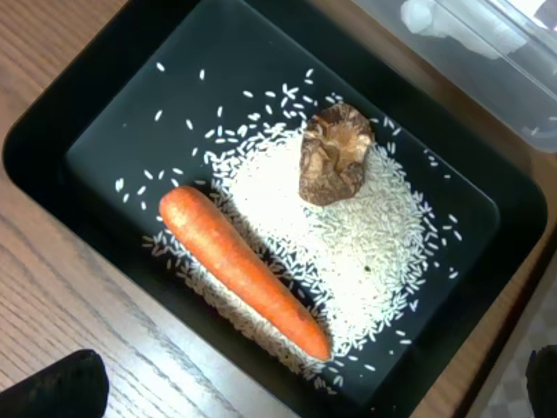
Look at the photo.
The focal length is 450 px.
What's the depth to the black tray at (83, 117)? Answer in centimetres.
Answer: 29.2 cm.
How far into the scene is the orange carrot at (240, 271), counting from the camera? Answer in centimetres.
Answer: 26.2 cm.
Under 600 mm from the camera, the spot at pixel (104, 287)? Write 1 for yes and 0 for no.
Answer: 1
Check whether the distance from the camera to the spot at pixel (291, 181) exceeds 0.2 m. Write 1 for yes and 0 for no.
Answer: 1
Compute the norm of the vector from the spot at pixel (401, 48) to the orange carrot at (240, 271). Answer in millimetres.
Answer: 182 mm.
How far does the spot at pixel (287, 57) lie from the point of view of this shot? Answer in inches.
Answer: 11.7 in.
